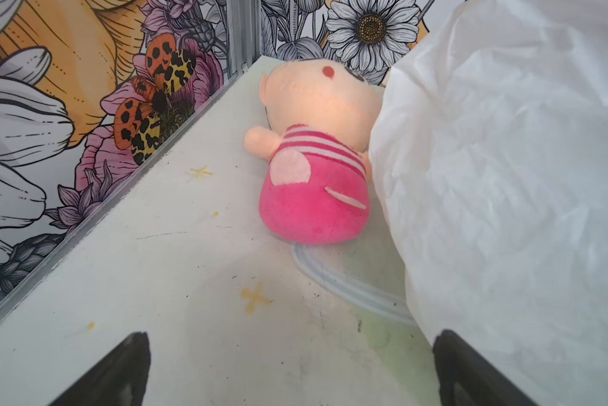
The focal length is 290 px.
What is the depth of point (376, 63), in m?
0.443
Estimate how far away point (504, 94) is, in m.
0.138
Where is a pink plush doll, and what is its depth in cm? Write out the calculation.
Location: (322, 103)
Opposite edges: (299, 242), (319, 59)
Apparent span = sqrt((319 - 299)^2 + (242 - 59)^2) = 184 px
True span: about 15.4 cm
Distance = focal length * true span / apparent span = 290 * 15.4 / 184 = 24.3 cm
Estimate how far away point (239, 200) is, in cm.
27.5
